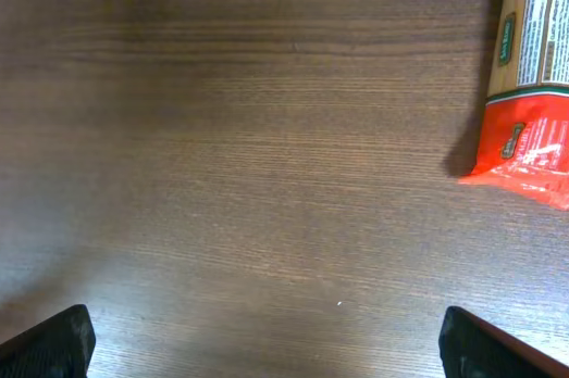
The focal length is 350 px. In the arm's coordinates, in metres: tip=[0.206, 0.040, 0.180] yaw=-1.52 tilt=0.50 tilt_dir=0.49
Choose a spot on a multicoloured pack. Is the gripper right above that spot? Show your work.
Multicoloured pack: pixel (547, 156)
Spot straight below the gripper: (323, 243)
Gap right in the image ≈ 0.139 m
Gap up in the image ≈ 0.062 m
Image right, in the arm's axes = (cos(yaw), sin(yaw)) = (cos(-1.52), sin(-1.52)) = (0.051, -0.999)
Image up, in the arm's axes = (-sin(yaw), cos(yaw)) = (0.999, 0.051)
Move = gap right × image right + gap up × image up = 0.139 × (0.051, -0.999) + 0.062 × (0.999, 0.051) = (0.069, -0.136) m
New position = tip + move = (0.206, 0.040) + (0.069, -0.136) = (0.275, -0.096) m
Length of the move = √(0.069² + (-0.136)²) = 0.153 m
Lined up (within 0.02 m)? 0.153 ≥ 0.02, so no
